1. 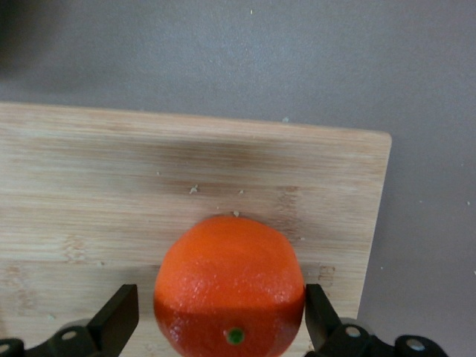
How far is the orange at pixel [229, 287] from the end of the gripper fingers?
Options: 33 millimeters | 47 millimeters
47 millimeters
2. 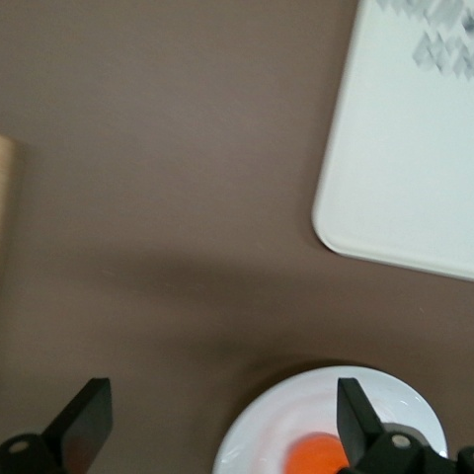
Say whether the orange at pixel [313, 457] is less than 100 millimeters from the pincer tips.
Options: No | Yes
No
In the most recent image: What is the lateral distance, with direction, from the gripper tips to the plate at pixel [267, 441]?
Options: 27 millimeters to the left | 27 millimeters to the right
27 millimeters to the right
